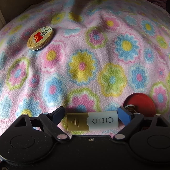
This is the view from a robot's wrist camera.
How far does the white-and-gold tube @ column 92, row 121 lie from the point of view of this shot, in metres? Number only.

0.137

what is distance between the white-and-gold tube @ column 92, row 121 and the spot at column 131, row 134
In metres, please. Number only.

0.081

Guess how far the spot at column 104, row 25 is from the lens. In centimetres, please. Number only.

20.8

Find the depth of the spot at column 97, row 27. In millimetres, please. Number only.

188

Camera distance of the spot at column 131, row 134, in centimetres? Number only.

6.2

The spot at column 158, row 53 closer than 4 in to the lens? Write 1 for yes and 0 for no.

0

